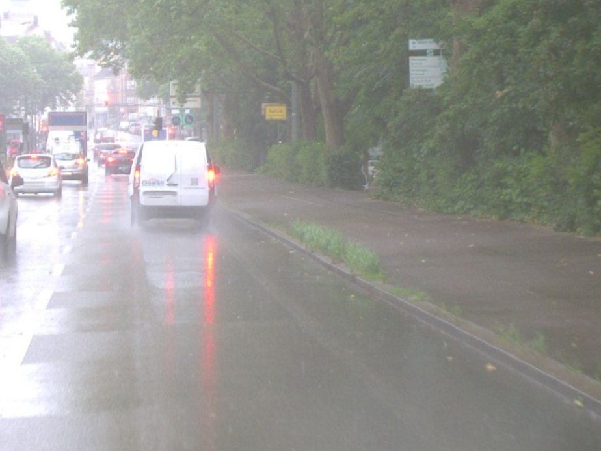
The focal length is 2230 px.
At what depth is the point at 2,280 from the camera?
30.9 m

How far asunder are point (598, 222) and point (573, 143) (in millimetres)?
3677

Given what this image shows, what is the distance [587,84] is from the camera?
36.1 metres

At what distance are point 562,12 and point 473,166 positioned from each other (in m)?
12.4

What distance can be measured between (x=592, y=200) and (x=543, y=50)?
5.55 metres

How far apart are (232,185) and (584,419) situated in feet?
104

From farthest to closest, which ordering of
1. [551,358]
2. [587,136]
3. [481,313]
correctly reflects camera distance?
[587,136] → [481,313] → [551,358]

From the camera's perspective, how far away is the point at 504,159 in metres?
45.1

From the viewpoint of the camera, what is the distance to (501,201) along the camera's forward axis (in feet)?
136

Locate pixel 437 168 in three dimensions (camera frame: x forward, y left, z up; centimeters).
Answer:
(5425, -331, 137)

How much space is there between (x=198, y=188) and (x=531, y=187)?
25.3 ft

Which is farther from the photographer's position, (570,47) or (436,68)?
(436,68)

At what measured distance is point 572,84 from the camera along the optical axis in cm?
3631

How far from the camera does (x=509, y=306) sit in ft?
68.0

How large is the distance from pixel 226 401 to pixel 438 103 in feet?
112

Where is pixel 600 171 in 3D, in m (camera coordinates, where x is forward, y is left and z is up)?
(33.57, -4.48, 0.81)

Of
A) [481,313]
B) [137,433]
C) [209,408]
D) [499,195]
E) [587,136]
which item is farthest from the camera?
[499,195]

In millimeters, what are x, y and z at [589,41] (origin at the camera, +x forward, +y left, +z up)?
(37490, -4830, 3045)

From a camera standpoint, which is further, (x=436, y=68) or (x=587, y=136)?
(x=436, y=68)

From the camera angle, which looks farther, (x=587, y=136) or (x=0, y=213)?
(x=587, y=136)

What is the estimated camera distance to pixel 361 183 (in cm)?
7479

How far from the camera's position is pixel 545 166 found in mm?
38910

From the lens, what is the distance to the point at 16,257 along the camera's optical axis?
30.6 meters
